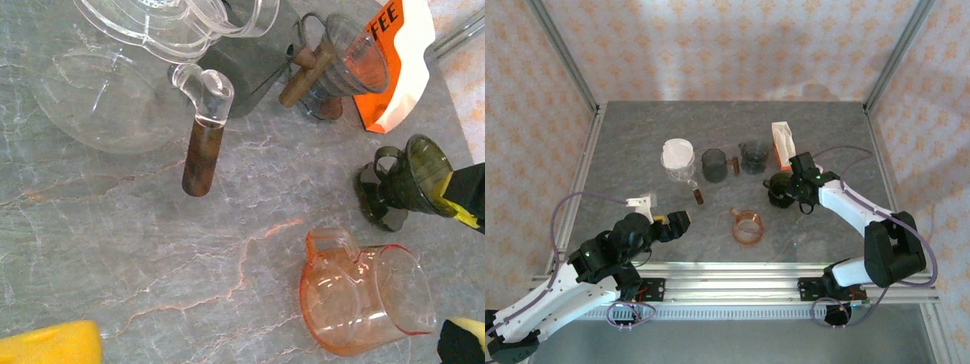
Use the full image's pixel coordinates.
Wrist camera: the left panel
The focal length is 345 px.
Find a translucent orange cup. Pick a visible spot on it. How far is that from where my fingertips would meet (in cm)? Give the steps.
Where the fingertips would meet: at (268, 337), depth ≈ 9.4 cm
Translucent orange cup: at (364, 301), depth ≈ 26.9 cm
Ahead = object depth - fingertip depth = 26.9 - 9.4 = 17.5 cm
Right of the fingertips ≈ 7.8 cm
Down from the fingertips ≈ 3.7 cm
Straight-line distance = √(ahead² + right² + down²) = √(17.5² + 7.8² + 3.7²) = 19.5 cm
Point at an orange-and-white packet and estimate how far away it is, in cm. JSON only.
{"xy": [395, 64], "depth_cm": 44.1}
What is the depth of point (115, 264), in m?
0.241
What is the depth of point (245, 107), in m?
0.342
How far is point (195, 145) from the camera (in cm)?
22.8
